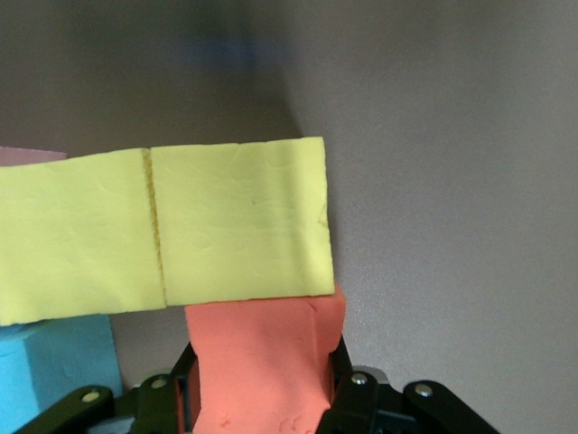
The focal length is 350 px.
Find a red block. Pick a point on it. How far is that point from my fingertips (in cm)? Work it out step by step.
Where the fingertips would meet: pixel (268, 345), depth ≈ 16.4 cm
Red block: pixel (264, 363), depth ≈ 13.3 cm
Forward = object depth - fingertip depth = 13.3 - 16.4 = -3.1 cm
Right of the fingertips ≈ 0.1 cm
Down from the fingertips ≈ -0.5 cm
Straight-line distance = √(forward² + right² + down²) = √((-3.1)² + 0.1² + (-0.5)²) = 3.1 cm
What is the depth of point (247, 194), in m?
0.128
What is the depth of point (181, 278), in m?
0.130
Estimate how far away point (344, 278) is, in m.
0.190
